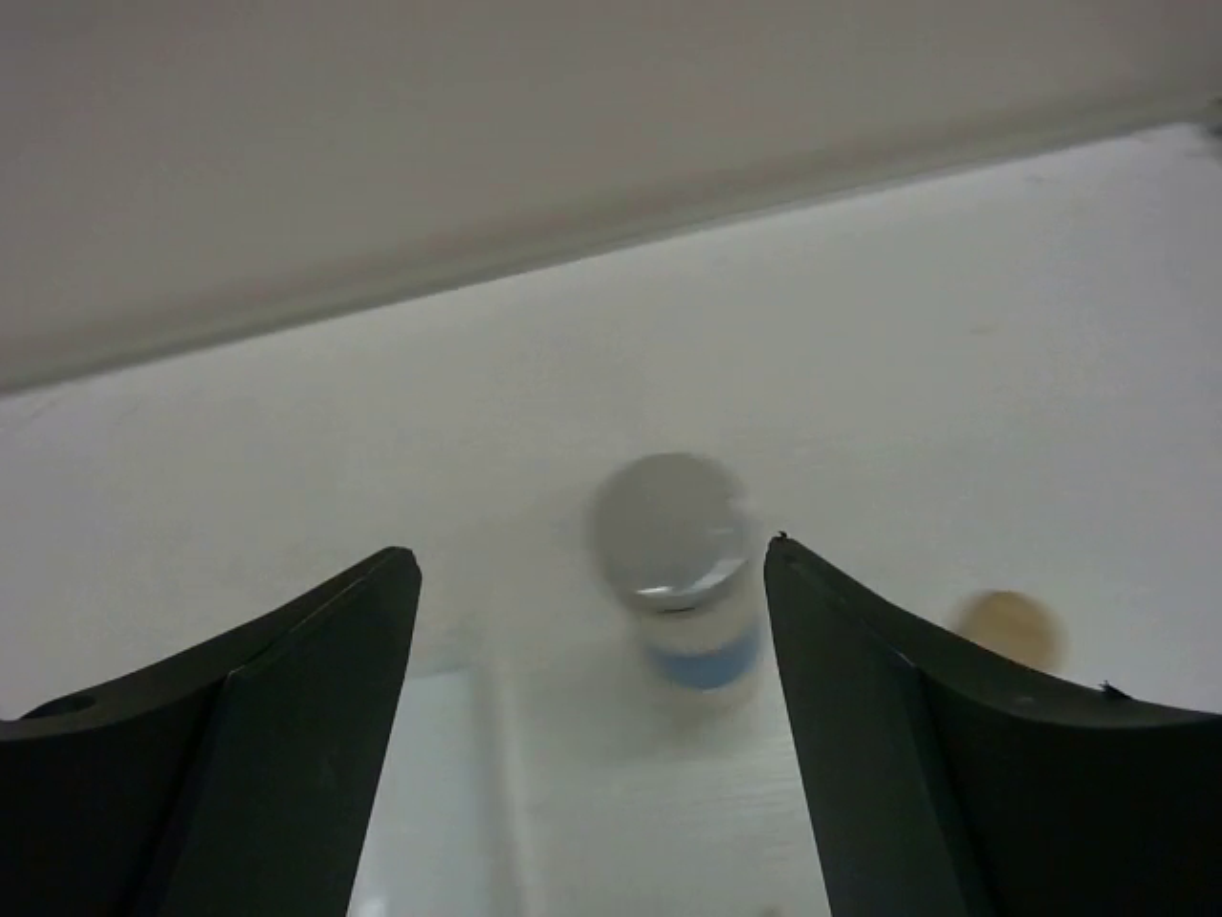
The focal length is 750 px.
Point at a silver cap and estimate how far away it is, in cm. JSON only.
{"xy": [669, 526], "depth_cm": 25.9}
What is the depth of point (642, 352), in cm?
49.9
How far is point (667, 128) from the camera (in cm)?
48.6
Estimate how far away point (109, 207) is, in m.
0.500
